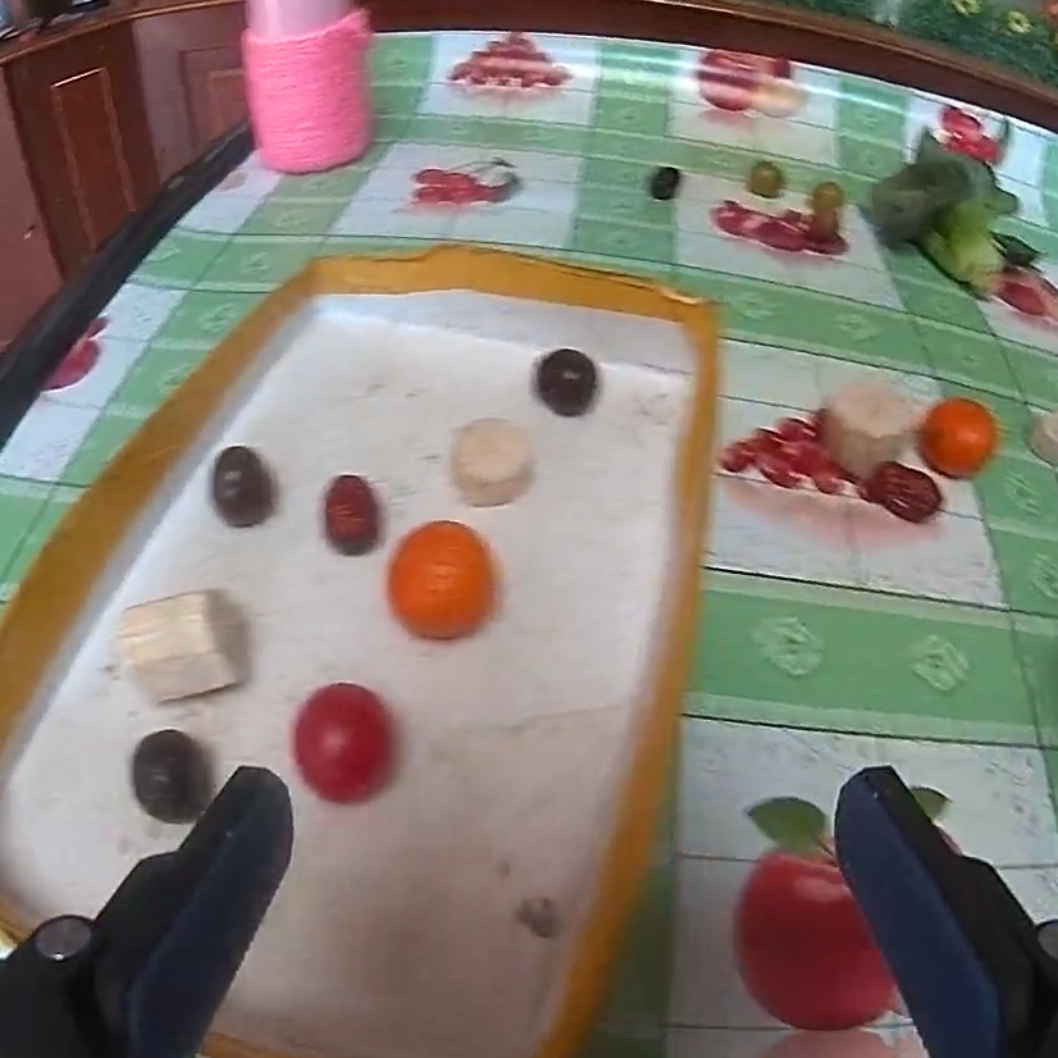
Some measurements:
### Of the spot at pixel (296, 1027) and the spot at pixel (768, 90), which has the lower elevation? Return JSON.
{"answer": "spot at pixel (296, 1027)"}

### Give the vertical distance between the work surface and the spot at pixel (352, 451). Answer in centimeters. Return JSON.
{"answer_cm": 0.0}

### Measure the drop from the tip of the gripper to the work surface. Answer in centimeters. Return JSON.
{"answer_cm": 8.9}

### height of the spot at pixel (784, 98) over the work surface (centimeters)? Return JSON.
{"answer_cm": 3.5}

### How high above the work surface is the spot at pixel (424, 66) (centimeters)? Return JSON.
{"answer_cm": 2.3}

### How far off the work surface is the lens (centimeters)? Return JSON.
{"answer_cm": 21.3}

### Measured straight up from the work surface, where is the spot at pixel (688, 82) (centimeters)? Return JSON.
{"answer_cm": 3.2}

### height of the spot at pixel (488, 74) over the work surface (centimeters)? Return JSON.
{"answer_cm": 2.0}

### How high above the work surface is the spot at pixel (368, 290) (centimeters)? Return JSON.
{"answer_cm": 1.8}

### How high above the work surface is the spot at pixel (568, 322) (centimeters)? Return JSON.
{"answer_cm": 1.8}

